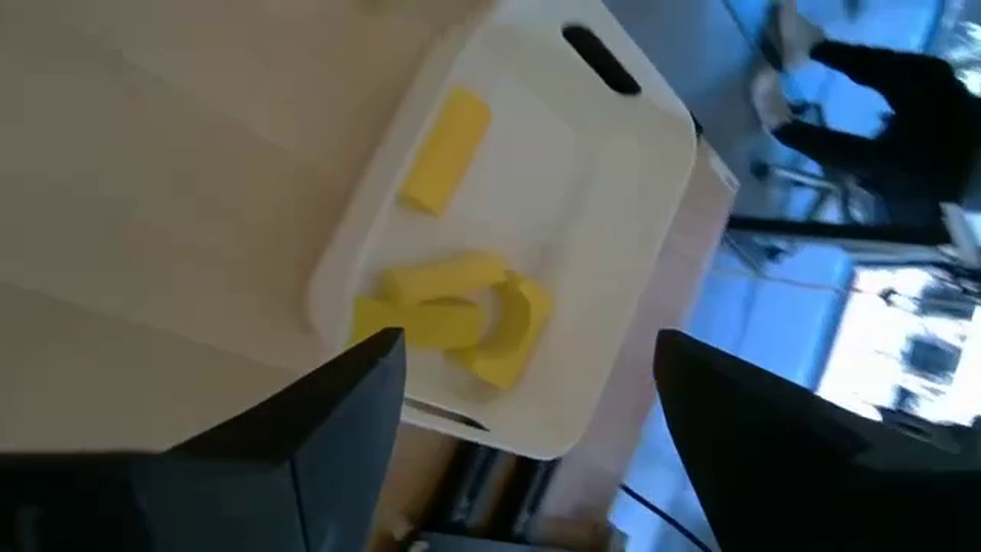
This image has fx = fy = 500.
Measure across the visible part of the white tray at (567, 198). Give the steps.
Physical size: about 16.6 cm
Opposite edges: (376, 154), (649, 276)
Size in pixels = sqrt((649 - 376)^2 + (276 - 154)^2) = 299 px
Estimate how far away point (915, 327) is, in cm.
219.6
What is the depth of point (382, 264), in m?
0.26
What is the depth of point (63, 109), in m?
0.18
